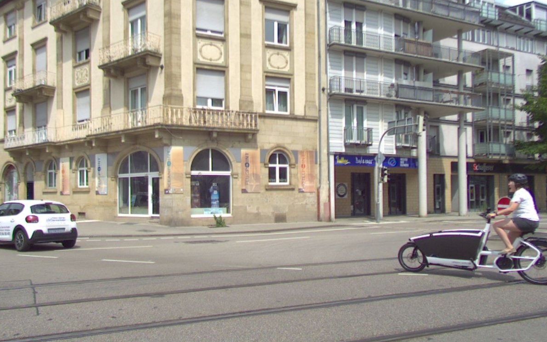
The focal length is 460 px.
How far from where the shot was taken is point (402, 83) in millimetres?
29004

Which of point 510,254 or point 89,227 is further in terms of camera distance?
point 89,227

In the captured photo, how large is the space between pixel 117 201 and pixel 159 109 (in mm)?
5691

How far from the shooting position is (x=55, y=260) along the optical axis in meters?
10.2

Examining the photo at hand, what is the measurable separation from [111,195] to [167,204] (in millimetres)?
4434

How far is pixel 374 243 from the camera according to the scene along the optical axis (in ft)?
46.7

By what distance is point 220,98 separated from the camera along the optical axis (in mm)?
23587

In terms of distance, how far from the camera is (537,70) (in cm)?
3779

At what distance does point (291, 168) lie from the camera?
2484cm

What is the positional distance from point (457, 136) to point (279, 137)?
65.0ft

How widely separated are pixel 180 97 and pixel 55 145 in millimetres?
10270

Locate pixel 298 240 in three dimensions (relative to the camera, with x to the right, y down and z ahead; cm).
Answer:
(82, 229, 1553)

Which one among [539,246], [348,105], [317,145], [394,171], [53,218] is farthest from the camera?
[394,171]

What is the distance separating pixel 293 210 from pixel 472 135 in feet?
69.5

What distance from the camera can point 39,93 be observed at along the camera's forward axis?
91.0 feet

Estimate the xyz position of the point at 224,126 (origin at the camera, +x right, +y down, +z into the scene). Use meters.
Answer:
(-2.43, -2.12, 22.44)

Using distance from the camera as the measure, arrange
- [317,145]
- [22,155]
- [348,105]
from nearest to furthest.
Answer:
[317,145], [348,105], [22,155]

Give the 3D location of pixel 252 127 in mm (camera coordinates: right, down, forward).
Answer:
(-1074, -2118, 23184)

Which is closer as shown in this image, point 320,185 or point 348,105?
point 320,185

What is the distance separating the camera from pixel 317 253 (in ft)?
37.8

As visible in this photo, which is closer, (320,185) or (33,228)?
(33,228)

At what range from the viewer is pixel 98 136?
917 inches

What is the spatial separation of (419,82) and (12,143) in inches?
1048
